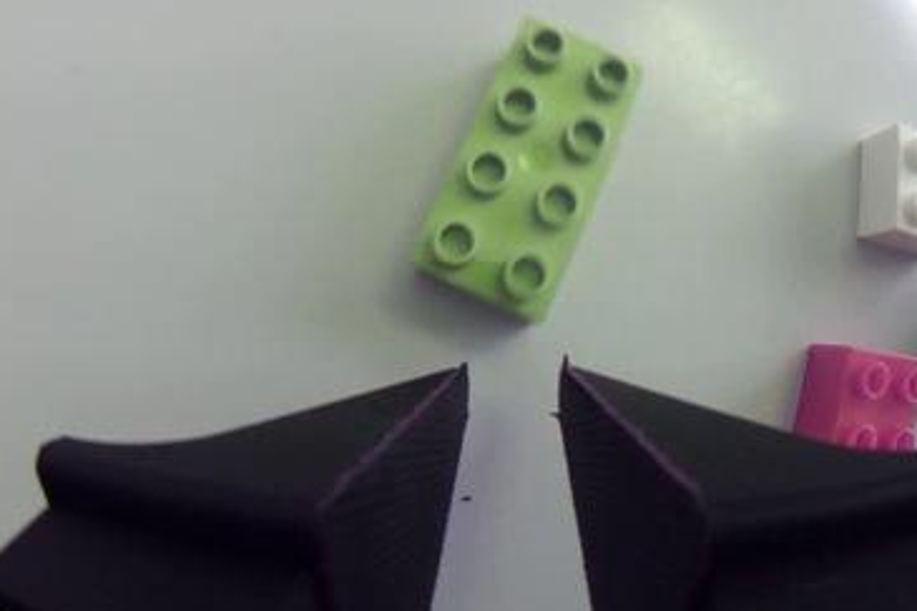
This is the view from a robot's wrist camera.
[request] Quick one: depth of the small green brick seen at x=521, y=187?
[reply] around 12.1 cm
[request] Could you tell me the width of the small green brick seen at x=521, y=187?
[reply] around 3.1 cm
